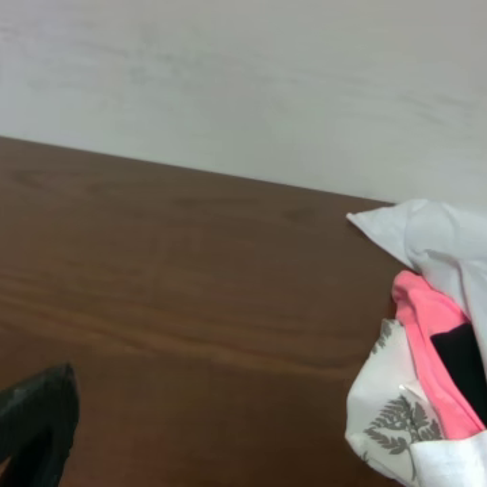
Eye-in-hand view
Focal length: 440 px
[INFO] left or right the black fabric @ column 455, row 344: right
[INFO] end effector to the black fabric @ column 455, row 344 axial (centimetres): 19.7
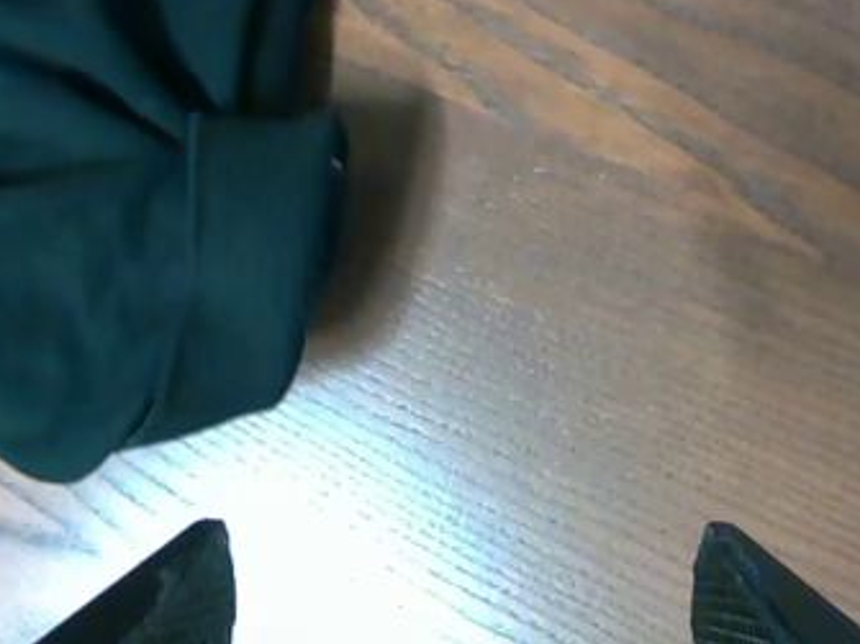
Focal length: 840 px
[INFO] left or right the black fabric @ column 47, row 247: left
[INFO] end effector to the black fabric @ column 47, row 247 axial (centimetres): 15.4
